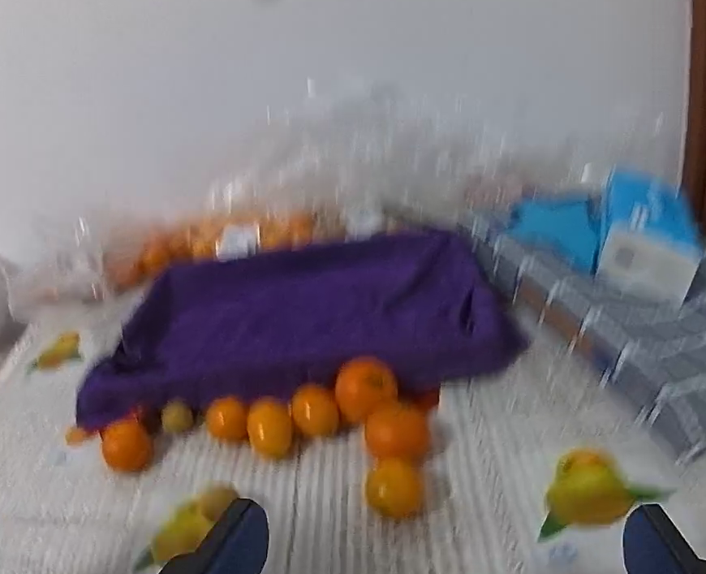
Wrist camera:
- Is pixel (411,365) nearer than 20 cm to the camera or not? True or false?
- False
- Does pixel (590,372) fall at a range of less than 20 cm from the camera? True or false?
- False
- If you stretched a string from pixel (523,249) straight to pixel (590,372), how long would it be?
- It's about 13.6 cm.
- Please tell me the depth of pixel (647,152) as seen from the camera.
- Its depth is about 62.3 cm.
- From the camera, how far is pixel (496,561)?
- 22.5 cm, roughly.
